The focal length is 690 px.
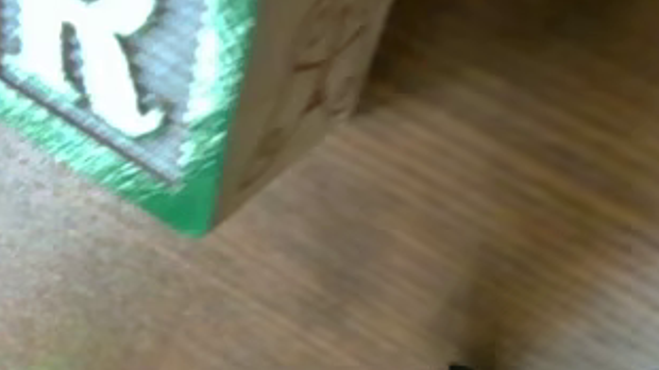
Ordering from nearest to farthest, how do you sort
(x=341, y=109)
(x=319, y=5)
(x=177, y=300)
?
(x=319, y=5) → (x=341, y=109) → (x=177, y=300)

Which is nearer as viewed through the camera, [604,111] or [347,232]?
[604,111]

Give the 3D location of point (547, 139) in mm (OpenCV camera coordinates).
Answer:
(24, -5, 76)

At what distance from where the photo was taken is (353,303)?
101 millimetres

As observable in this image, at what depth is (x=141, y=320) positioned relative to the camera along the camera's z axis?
0.424 feet

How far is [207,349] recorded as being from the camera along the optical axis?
124 millimetres

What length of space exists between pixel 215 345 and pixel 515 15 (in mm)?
79

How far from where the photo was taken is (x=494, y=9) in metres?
0.072

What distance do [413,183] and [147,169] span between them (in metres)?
0.035

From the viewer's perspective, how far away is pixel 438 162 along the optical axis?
0.275 feet

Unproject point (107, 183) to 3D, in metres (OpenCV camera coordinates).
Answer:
(-0.022, 0.000, 0.069)

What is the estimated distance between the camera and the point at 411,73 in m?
0.080

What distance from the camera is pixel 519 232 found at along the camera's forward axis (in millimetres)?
83

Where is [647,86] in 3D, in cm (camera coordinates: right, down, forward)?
(3.2, -1.0, 6.8)

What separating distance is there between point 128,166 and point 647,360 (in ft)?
0.212

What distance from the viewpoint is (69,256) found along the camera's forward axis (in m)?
0.131

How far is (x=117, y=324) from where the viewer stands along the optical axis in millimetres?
134

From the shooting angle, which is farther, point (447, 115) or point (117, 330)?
point (117, 330)

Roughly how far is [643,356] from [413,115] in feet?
0.134

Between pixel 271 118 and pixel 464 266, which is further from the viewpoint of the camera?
pixel 464 266

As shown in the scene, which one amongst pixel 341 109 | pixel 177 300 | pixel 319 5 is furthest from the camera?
pixel 177 300
